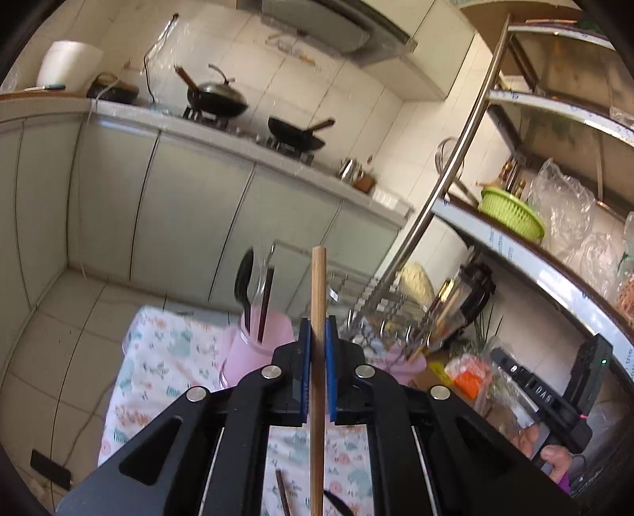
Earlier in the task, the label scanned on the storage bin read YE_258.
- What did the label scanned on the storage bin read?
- The label on the storage bin read YE_258.
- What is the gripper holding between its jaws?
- A long wooden stick
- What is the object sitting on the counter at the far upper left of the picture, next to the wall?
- It is a white, rounded container that looks like a bucket or pot.
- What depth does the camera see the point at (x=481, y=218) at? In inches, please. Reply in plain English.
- Roughly 17.8 inches from the viewpoint.
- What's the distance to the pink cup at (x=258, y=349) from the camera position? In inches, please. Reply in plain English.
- 8.9 inches from the camera.
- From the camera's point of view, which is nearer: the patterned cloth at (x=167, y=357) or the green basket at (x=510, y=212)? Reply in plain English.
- The patterned cloth is closer to the camera.
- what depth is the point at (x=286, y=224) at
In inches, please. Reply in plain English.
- I'd estimate 39.1 inches.
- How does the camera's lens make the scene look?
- The wide-angle lens makes the scene look tilted and curved, with dark edges at the corners.
